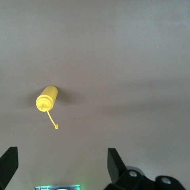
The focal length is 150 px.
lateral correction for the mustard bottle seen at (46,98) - left
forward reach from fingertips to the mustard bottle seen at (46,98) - 25 cm
